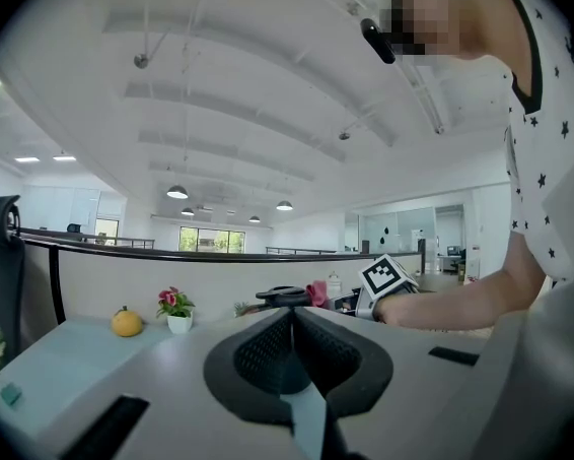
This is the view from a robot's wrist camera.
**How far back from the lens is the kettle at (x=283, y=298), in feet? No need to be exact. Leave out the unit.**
1

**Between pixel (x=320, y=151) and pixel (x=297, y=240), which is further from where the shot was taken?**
pixel (x=297, y=240)

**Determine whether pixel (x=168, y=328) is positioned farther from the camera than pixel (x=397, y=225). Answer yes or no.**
No

